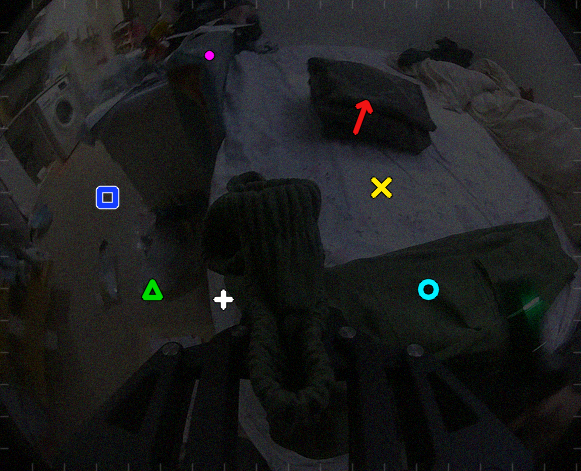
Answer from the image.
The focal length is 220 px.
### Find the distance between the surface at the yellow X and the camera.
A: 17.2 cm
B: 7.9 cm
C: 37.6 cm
C

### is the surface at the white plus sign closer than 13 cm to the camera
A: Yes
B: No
B

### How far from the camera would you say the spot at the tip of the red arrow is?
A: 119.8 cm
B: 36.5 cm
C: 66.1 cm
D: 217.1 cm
B

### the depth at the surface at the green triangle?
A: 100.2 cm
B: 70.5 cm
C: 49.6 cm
B

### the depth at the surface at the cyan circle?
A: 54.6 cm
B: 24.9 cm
B

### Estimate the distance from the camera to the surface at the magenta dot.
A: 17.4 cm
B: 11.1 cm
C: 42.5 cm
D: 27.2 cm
D

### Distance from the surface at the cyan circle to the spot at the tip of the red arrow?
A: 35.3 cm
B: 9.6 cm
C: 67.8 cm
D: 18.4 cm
A

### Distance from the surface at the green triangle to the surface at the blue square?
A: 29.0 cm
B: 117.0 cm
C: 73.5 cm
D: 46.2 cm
C

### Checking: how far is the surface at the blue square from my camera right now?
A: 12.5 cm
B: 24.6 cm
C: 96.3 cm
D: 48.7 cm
C

